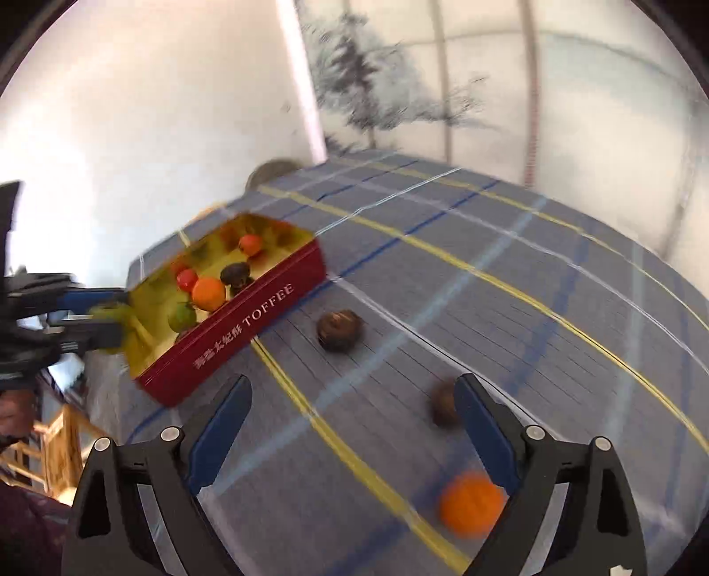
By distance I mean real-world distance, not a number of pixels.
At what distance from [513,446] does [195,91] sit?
6.027ft

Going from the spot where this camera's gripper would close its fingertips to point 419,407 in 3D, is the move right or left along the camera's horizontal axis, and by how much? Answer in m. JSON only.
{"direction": "right", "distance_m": 0.047}

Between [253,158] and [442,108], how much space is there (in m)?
1.196

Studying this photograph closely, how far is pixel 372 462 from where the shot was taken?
0.514 ft

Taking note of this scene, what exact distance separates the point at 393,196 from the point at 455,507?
1.435 feet

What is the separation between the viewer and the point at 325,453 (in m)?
0.166

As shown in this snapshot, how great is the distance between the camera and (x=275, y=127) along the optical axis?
1474 mm

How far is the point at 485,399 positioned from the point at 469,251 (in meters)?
0.253

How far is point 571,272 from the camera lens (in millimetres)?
250

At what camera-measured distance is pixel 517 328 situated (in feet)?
0.698

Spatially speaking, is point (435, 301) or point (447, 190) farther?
point (447, 190)

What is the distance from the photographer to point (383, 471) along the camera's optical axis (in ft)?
0.497

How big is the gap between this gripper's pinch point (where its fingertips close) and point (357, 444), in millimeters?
73

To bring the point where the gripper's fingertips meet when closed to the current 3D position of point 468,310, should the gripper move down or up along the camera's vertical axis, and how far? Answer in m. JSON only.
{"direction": "up", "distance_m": 0.028}

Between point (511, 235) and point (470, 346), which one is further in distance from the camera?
point (511, 235)

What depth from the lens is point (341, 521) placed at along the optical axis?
129 mm

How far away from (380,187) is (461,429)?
433 millimetres

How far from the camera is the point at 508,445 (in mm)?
61

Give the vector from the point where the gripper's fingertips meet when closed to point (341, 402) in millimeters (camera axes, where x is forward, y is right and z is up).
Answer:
(64, -9, -39)

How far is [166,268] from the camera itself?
305 millimetres

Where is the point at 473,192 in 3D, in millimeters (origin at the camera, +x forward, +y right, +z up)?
(420, 213, 190)

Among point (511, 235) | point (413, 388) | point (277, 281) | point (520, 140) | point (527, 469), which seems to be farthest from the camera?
point (520, 140)

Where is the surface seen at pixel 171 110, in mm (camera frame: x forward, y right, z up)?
(1002, -1028, 1082)

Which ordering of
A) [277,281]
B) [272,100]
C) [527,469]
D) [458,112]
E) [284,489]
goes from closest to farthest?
1. [527,469]
2. [284,489]
3. [277,281]
4. [458,112]
5. [272,100]

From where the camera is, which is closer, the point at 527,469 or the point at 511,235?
the point at 527,469

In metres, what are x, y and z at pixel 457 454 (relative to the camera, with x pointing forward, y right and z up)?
(0.150, 0.070, -0.101)

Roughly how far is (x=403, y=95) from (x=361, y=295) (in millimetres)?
1200
